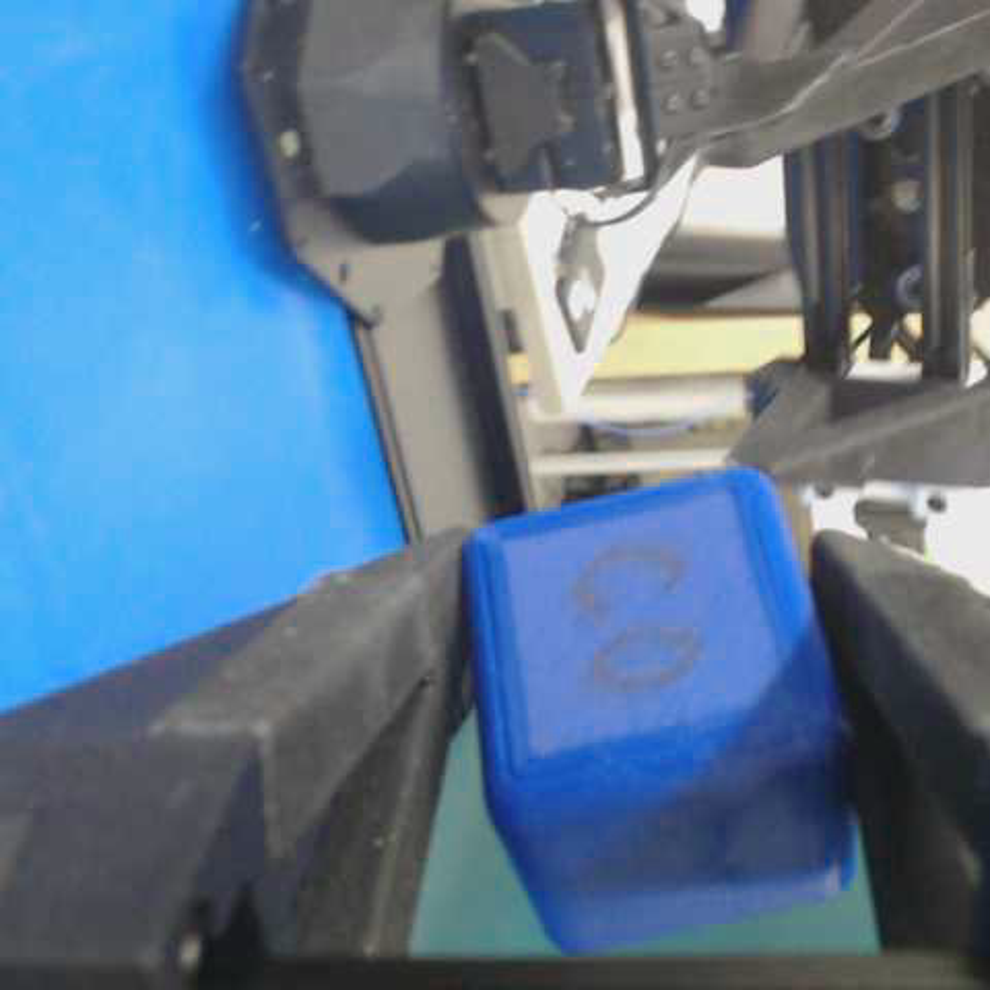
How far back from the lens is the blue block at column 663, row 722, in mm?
~134 mm

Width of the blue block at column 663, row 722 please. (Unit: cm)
~3.6 cm

